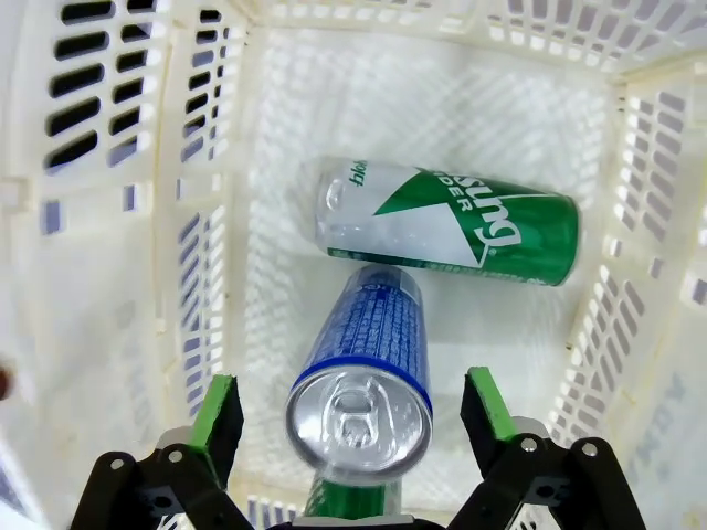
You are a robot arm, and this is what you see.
Does the camera see the point at (451, 392) from a shorter distance than the blue can @ (361, 377)? True or false?
false

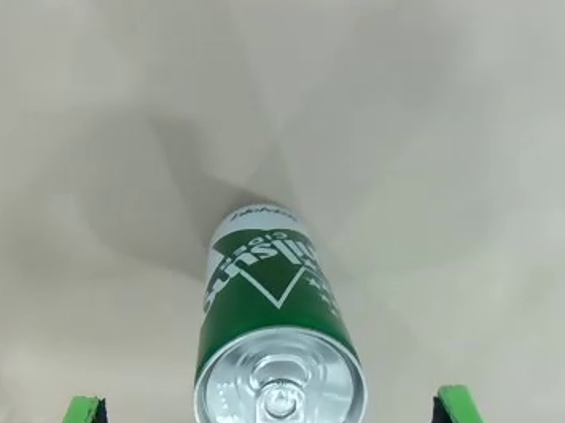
Does the camera see the point at (467, 110) from a shorter distance than the can @ (279, 357)? True or false?
false

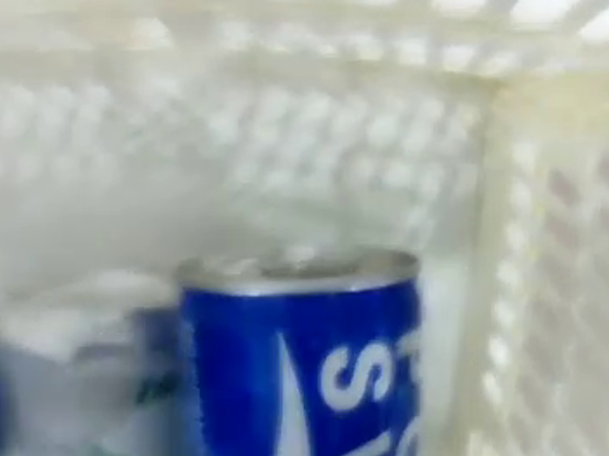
Does the camera see the point at (573, 323) from a shorter distance than the point at (521, 330)? True or false?
true

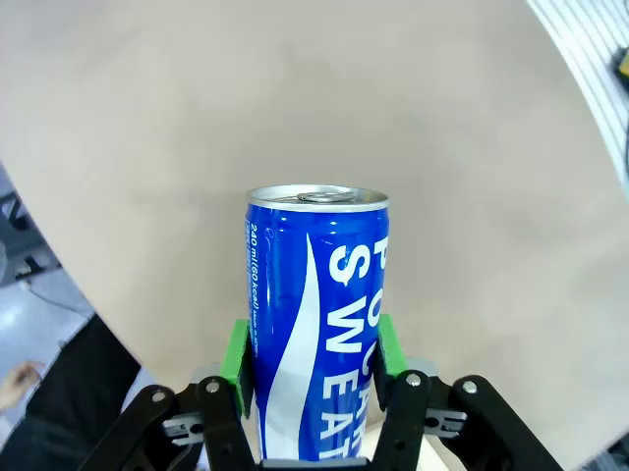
Does the camera see the can @ (315, 323) from a shorter distance than the point at (554, 444)? True or false?
true

